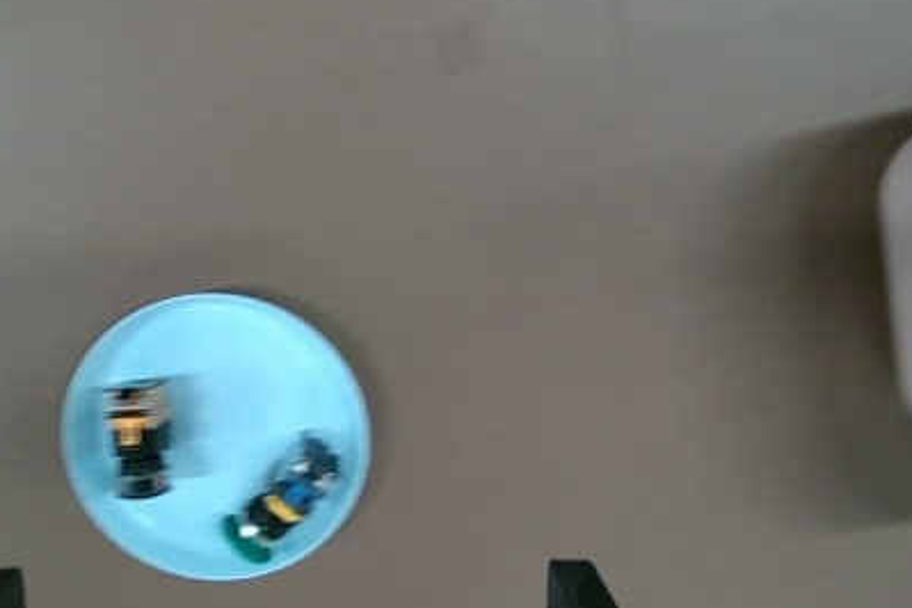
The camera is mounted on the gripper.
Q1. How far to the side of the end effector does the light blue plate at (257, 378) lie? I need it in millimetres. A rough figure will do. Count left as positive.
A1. 46

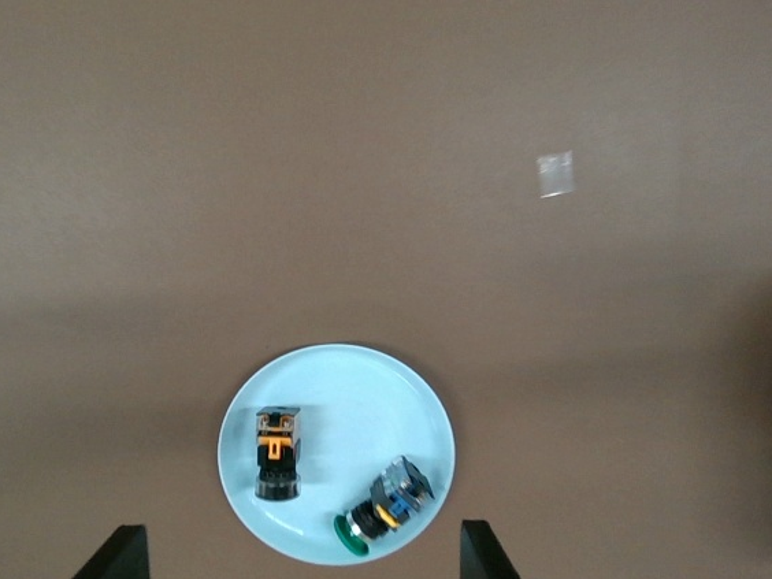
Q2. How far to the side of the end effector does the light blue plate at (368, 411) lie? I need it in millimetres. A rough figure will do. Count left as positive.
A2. -32

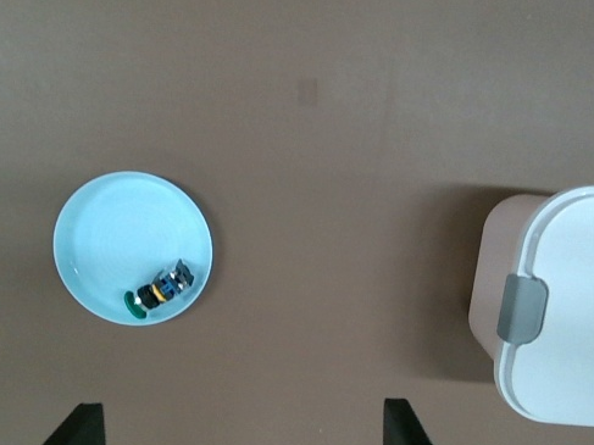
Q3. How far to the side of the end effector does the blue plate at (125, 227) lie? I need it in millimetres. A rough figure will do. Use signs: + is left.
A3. 171

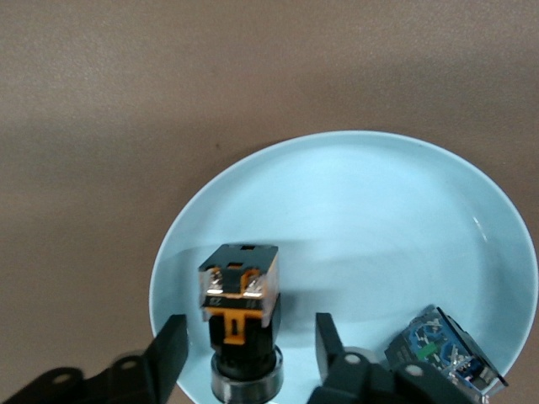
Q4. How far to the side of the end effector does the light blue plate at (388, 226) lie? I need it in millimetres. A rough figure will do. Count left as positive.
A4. -66

